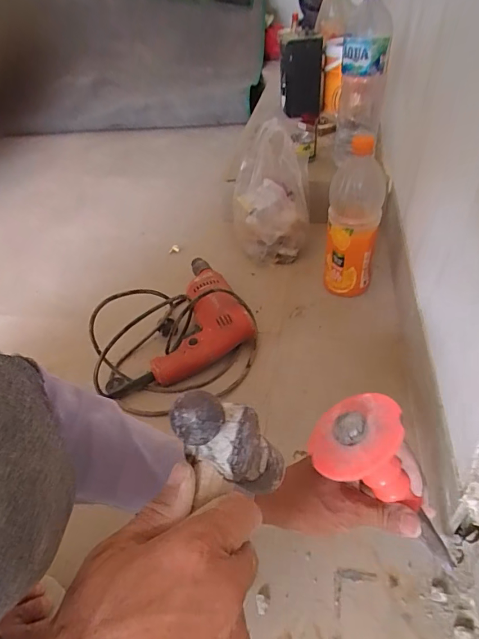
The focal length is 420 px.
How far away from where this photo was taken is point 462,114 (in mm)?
729

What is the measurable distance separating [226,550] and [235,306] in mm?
481

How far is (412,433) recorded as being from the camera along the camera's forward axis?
511 mm

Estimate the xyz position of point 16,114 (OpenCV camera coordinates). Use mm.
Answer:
(-811, -745, 1524)

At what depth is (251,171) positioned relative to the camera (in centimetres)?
76.7

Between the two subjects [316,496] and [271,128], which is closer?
[316,496]

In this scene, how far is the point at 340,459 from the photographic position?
1.011 ft

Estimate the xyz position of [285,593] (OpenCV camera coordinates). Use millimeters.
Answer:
(46, 271, 415)

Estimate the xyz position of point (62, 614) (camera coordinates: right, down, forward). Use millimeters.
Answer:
(-71, 119, 169)

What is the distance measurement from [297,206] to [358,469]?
611 mm

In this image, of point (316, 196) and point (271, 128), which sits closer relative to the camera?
point (271, 128)

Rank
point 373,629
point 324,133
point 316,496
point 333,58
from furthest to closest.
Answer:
point 333,58
point 324,133
point 373,629
point 316,496

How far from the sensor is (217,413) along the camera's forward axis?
0.213 m

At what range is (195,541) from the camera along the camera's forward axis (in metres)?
0.185

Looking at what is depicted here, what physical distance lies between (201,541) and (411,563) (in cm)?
34.3

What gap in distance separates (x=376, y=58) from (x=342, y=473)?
967mm

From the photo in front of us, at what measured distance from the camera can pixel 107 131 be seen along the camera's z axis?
145.8 centimetres

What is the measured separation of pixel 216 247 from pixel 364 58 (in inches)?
21.52

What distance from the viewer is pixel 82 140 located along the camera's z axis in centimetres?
139.2

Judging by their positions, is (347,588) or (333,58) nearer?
(347,588)

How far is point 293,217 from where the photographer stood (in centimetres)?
80.9

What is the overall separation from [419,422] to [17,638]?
467 millimetres

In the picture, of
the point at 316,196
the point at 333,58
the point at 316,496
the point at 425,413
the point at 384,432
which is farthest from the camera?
the point at 333,58
